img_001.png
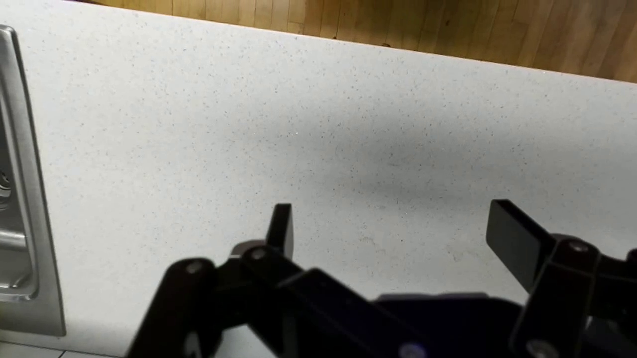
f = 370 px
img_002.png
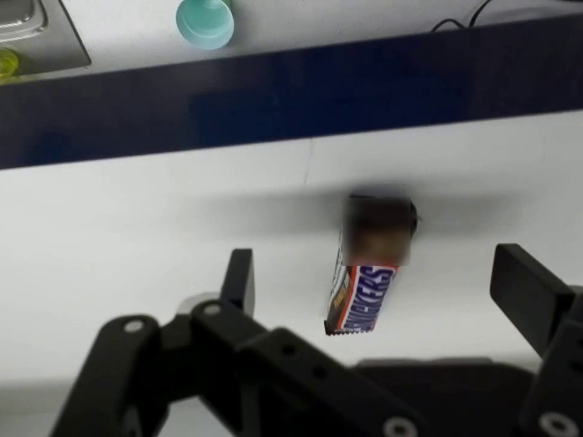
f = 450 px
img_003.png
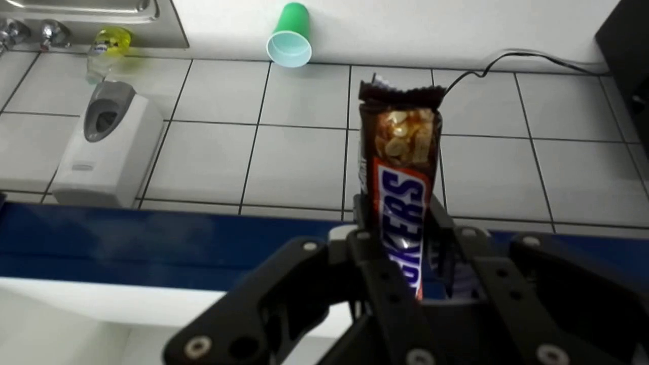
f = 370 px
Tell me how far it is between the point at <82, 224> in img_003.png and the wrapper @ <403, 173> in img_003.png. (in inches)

Around 13.6 inches, point to point.

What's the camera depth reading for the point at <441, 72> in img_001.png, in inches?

19.5 inches, roughly.

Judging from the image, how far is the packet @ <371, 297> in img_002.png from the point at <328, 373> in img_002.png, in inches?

I get 5.9 inches.

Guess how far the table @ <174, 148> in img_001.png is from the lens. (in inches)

Maybe 21.8 inches.

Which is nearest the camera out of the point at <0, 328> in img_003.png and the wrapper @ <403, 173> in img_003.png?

The wrapper @ <403, 173> in img_003.png is closer.

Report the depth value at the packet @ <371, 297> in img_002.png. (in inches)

Roughly 9.1 inches from the viewpoint.

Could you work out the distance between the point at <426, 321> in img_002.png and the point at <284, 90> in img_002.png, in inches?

They're about 7.6 inches apart.

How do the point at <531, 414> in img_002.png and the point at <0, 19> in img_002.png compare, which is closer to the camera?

the point at <531, 414> in img_002.png

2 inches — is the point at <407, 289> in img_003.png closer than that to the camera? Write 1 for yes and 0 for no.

0

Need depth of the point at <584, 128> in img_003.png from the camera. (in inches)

The camera is 30.8 inches from the point at <584, 128> in img_003.png.

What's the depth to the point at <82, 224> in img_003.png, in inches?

It's 14.2 inches away.

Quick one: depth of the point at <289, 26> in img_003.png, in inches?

29.5 inches, roughly.

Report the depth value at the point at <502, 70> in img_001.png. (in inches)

Estimated at 19.3 inches.

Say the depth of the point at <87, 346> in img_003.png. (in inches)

About 21.2 inches.

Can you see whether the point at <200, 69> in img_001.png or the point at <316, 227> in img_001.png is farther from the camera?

The point at <316, 227> in img_001.png, by depth.

